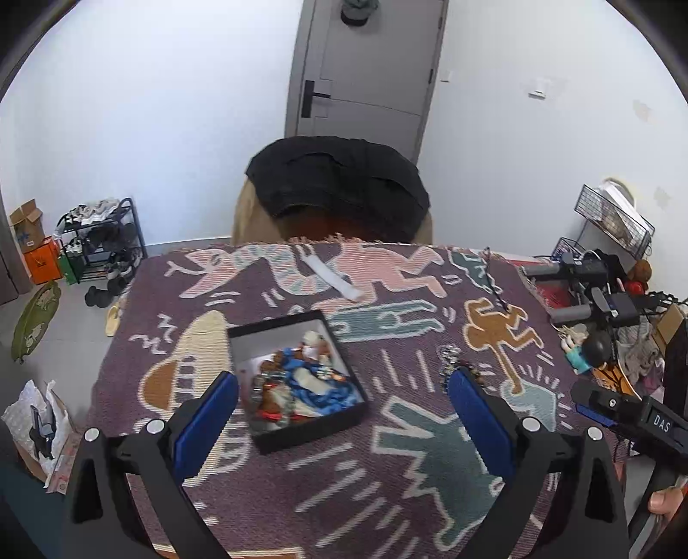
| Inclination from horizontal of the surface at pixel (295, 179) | 34 deg |
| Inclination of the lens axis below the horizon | 38 deg |
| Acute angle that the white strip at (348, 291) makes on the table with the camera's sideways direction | 47 deg |
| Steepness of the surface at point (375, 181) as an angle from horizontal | 54 deg |
